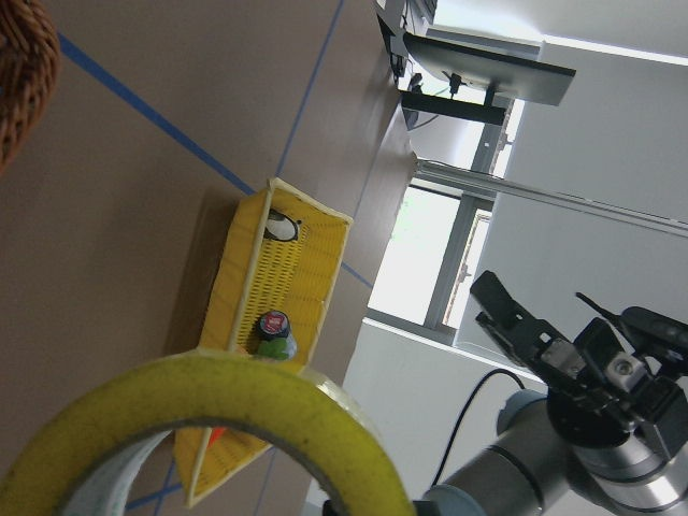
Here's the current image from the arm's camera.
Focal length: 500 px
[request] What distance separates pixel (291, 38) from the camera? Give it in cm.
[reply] roughly 62.5 centimeters
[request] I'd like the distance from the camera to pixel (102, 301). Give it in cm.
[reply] roughly 45.6 centimeters
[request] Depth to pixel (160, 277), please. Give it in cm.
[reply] roughly 52.5 centimeters
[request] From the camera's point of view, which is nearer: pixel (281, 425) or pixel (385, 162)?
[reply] pixel (281, 425)
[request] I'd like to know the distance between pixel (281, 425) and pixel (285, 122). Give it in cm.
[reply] roughly 61.4 centimeters
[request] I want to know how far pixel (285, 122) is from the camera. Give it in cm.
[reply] roughly 67.5 centimeters
